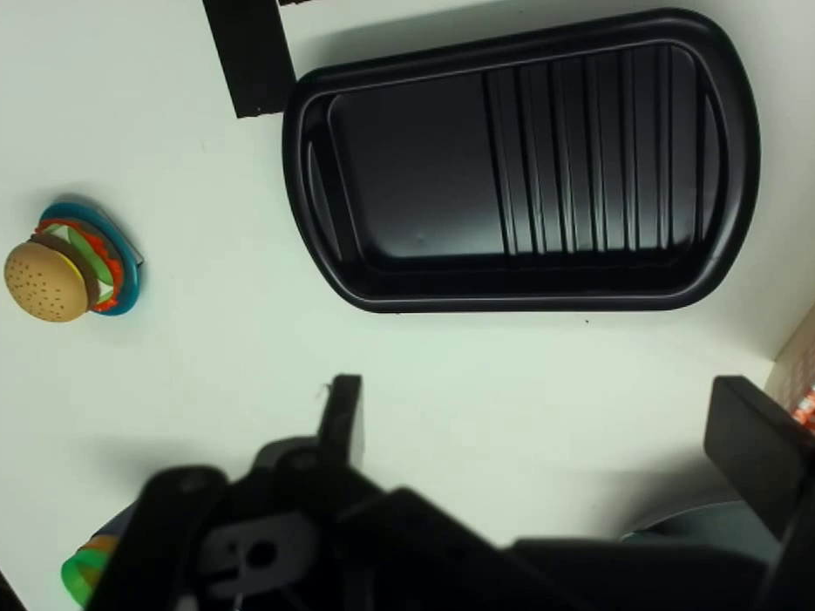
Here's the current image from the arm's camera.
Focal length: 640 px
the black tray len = 264 mm.
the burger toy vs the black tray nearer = The black tray.
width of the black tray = 153 mm.
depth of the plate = 433 mm.
